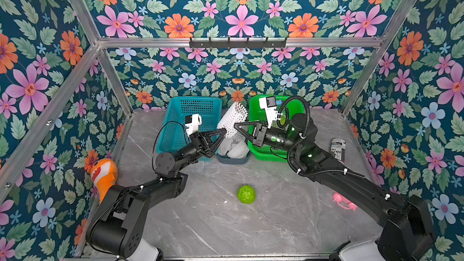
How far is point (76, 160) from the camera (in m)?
0.861
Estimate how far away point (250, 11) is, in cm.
86.1
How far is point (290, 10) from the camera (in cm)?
86.6
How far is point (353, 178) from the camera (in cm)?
51.8
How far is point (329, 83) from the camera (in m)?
1.135
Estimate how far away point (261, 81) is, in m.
1.129
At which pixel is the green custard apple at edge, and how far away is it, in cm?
(247, 194), 87.0 cm
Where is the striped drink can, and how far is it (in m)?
(338, 145), 1.041 m
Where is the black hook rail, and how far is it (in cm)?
(280, 43), 93.6 cm
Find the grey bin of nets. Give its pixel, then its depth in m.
(224, 160), 1.023 m
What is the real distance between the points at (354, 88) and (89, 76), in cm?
122.5
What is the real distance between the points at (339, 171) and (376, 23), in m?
0.722
